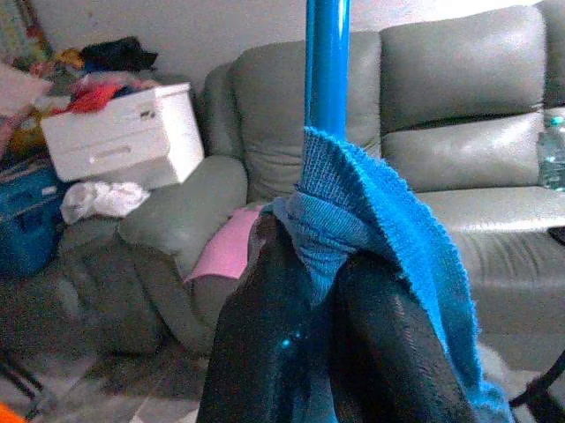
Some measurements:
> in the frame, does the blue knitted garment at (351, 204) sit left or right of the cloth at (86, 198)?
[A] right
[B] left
[A]
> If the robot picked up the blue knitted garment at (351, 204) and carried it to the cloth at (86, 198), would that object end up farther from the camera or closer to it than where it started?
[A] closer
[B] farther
[B]
